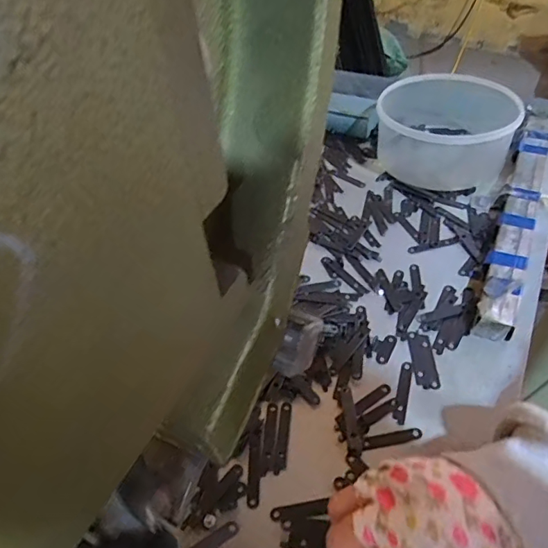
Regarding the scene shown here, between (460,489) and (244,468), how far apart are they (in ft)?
0.489

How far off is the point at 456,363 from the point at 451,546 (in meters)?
0.176

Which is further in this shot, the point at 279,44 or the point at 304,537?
the point at 304,537

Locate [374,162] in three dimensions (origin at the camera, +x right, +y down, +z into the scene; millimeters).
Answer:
(119, -133, 587)

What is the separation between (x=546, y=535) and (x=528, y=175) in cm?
36.6

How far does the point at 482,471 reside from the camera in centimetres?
26.8

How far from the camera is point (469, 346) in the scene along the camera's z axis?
399mm

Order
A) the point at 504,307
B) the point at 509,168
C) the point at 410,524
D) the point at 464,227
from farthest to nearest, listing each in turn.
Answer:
1. the point at 509,168
2. the point at 464,227
3. the point at 504,307
4. the point at 410,524

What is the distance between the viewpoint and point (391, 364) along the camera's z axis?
0.392m

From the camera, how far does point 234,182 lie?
0.162 metres

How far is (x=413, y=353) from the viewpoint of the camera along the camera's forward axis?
0.397 meters

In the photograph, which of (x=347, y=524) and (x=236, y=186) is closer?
(x=236, y=186)

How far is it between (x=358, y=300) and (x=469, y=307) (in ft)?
0.306

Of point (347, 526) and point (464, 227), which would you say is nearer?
point (347, 526)

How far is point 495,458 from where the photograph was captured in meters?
0.276

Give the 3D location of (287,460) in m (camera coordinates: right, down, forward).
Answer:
(0.010, 0.132, 0.348)

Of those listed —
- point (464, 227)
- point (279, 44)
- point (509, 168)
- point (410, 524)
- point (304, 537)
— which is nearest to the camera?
point (279, 44)

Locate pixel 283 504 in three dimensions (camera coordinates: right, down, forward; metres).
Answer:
(0.006, 0.153, 0.328)

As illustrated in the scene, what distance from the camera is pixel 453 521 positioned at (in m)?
0.240

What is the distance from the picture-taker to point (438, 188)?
1.772 feet

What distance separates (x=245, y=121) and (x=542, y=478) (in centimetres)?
24.0

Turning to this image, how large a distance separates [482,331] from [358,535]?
21.0 cm

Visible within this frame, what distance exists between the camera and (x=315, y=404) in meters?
0.374
